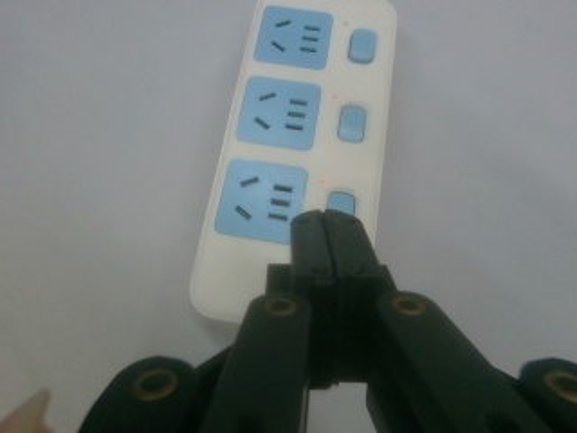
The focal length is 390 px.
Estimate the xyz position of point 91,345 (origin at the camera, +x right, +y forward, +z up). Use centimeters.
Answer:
(-8.9, 17.6, -5.8)

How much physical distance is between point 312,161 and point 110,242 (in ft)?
0.344

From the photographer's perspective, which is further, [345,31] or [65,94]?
[65,94]

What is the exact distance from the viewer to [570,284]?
0.614 feet

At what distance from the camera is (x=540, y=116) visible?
0.213 metres

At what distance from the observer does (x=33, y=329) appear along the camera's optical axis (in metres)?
0.177

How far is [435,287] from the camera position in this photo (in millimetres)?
186

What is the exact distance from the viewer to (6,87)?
0.212m

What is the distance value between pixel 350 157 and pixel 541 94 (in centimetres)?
12.9

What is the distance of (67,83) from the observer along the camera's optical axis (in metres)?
0.213

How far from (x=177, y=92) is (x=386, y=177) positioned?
0.121 meters

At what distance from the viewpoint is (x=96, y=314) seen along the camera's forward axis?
180 mm

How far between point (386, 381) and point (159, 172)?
16.3 cm

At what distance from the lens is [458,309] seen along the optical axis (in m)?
0.183

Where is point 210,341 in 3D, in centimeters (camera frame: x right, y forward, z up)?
(-3.5, 17.7, -5.7)

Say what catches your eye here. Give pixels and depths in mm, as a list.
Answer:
- white three-socket power strip [291, 136]: 175 mm

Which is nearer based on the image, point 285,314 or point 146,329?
point 285,314

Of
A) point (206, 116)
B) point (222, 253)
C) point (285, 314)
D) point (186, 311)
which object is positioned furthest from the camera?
point (206, 116)
